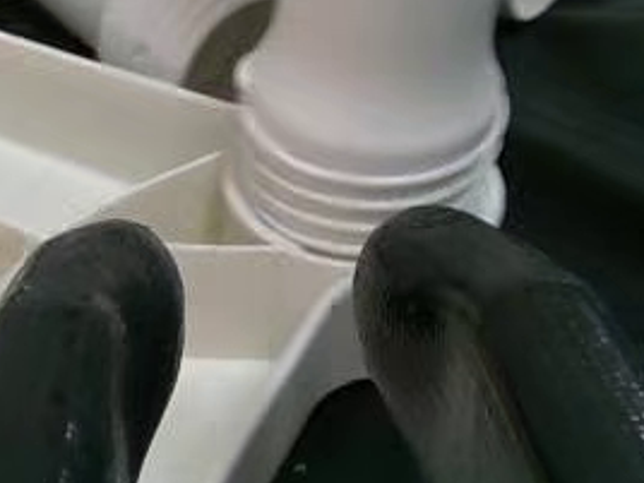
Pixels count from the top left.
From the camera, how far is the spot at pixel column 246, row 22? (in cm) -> 23.5 centimetres
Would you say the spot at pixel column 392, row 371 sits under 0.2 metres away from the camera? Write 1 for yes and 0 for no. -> 1
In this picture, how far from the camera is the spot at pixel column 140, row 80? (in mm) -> 210 millimetres
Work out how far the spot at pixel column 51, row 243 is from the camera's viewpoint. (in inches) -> 3.5 inches
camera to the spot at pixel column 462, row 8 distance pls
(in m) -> 0.166 metres
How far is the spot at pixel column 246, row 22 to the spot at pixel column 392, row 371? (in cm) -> 15.6 centimetres
